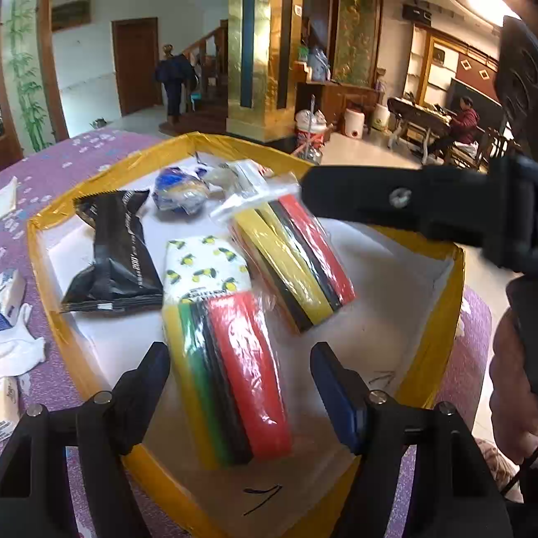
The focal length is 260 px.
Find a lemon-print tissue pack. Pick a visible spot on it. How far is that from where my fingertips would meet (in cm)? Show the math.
Where the fingertips would meet: at (240, 344), depth ≈ 13.1 cm
Lemon-print tissue pack: at (204, 265), depth ≈ 15.5 cm
Forward = object depth − fingertip depth = 15.5 − 13.1 = 2.4 cm
Right of the fingertips ≈ -2.2 cm
Down from the fingertips ≈ -4.3 cm
Distance = √(forward² + right² + down²) = √(2.4² + (-2.2)² + (-4.3)²) = 5.4 cm
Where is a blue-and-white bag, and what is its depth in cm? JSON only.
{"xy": [179, 195], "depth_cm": 20.2}
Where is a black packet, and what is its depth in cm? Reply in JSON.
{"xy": [117, 253], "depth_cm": 15.5}
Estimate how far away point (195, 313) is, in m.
0.115
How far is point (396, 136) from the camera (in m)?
2.875
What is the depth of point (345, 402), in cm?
6.9
